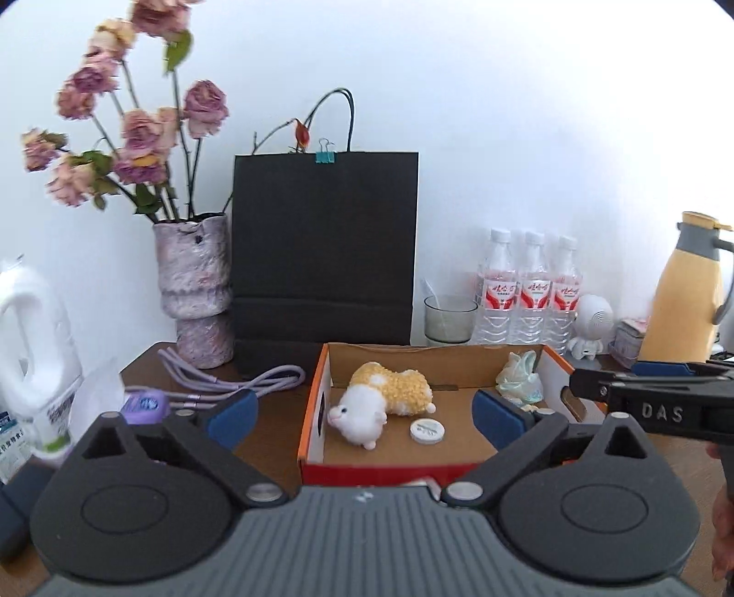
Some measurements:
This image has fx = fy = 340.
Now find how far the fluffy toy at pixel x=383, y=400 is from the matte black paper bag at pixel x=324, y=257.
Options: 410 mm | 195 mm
195 mm
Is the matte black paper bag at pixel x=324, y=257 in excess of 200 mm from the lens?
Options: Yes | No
Yes
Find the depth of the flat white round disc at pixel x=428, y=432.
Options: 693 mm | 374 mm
374 mm
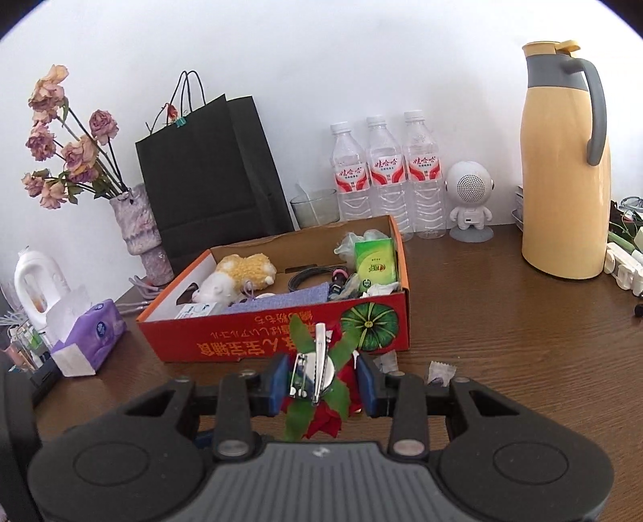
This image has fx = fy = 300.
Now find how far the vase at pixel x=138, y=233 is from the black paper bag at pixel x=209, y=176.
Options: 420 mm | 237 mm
237 mm
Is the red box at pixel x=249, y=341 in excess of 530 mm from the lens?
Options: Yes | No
No
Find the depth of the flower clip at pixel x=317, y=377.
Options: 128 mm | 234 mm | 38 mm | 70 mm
128 mm
